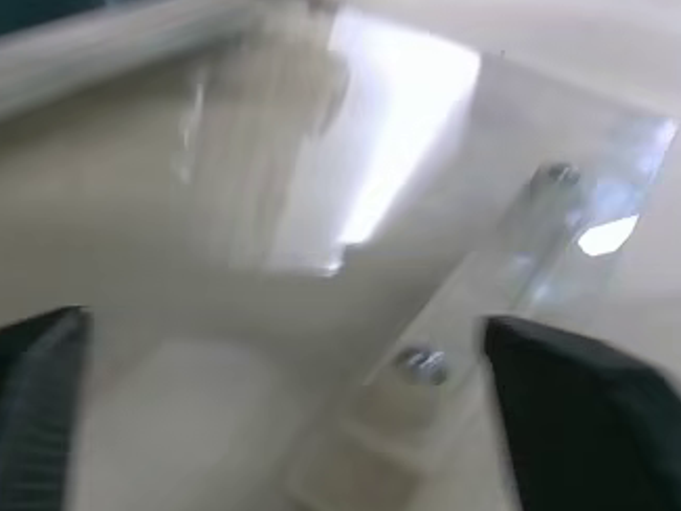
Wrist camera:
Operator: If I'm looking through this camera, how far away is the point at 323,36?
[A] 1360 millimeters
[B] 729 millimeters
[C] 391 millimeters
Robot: C
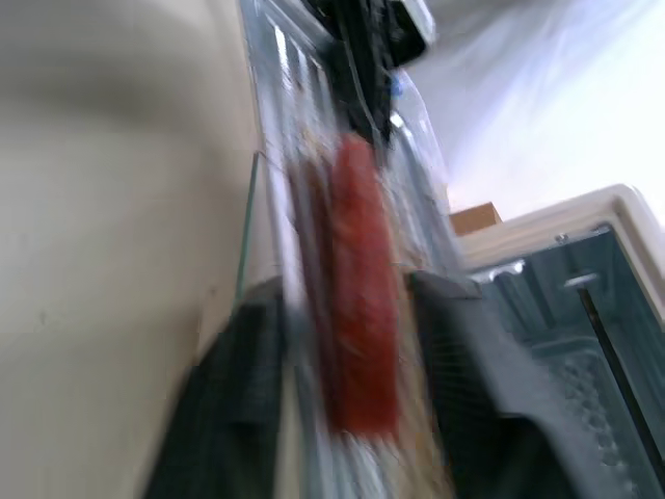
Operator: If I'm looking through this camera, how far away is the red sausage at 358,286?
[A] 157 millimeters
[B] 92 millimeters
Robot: B
